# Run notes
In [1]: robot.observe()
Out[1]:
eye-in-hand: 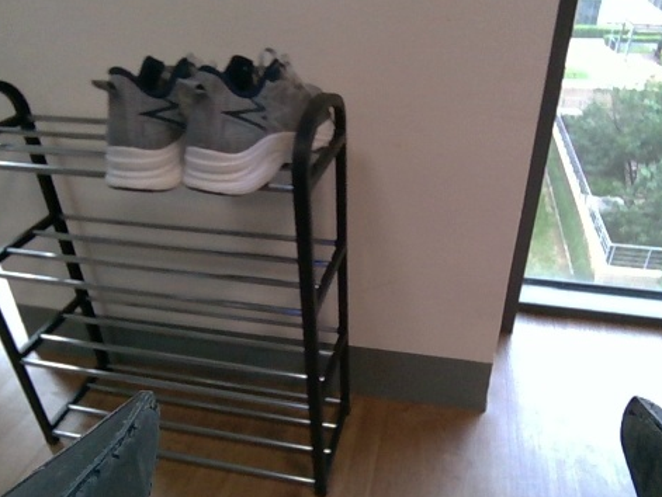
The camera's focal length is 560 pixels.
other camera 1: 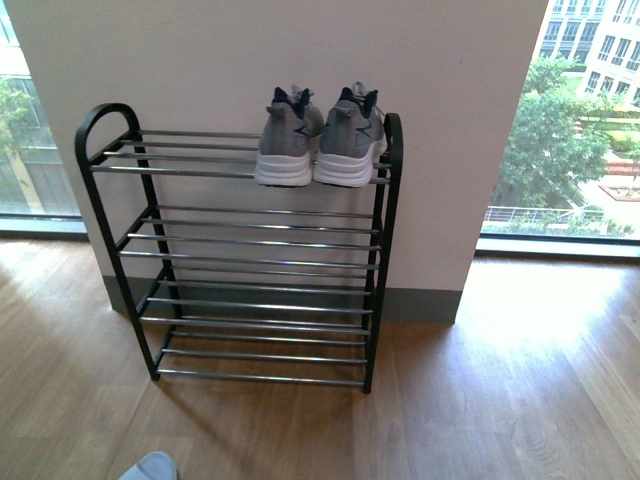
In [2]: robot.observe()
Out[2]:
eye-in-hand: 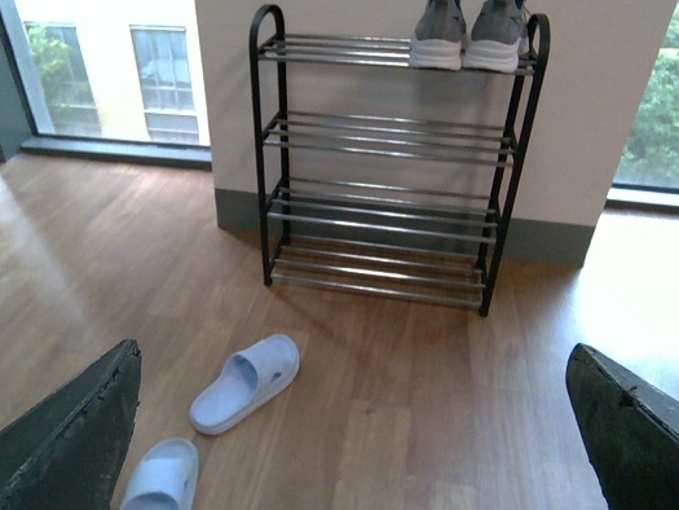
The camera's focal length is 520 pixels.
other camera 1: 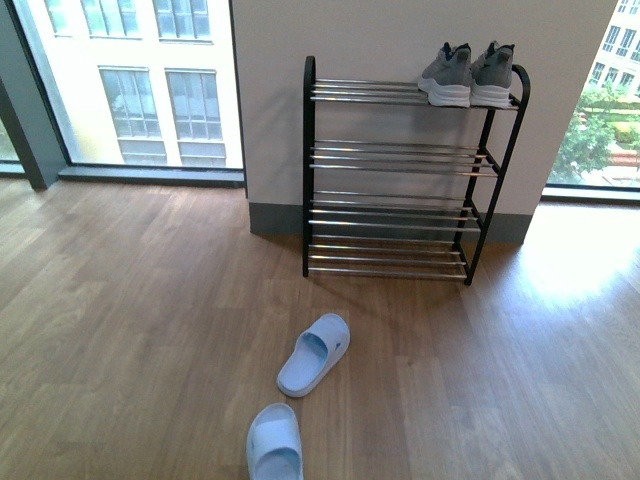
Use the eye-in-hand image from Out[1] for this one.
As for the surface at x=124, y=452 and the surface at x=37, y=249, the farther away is the surface at x=37, y=249.
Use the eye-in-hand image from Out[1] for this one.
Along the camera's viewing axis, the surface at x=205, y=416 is 40.0 inches out.
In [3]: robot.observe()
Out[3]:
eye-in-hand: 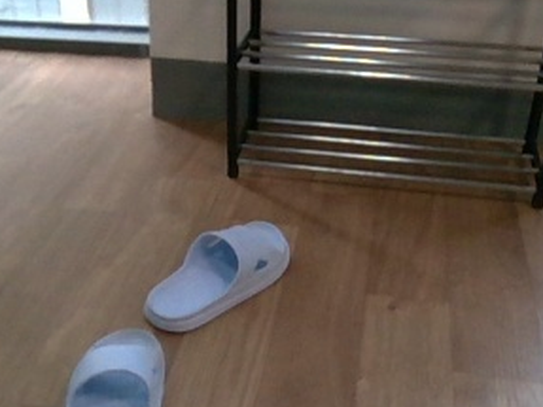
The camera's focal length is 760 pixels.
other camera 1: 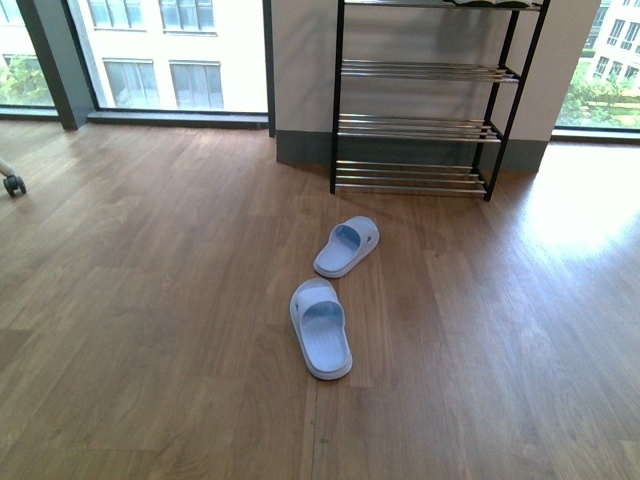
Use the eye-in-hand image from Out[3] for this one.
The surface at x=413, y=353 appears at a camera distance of 36.1 inches.
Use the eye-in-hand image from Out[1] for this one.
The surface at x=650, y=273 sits 47.1 inches from the camera.
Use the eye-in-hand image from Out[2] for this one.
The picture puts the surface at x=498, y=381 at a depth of 32.3 inches.
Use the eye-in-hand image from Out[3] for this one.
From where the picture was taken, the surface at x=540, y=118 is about 54.0 inches away.
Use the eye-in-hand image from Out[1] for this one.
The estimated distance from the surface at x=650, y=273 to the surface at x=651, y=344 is 6.1 inches.
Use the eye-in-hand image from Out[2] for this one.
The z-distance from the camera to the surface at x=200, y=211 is 50.2 inches.
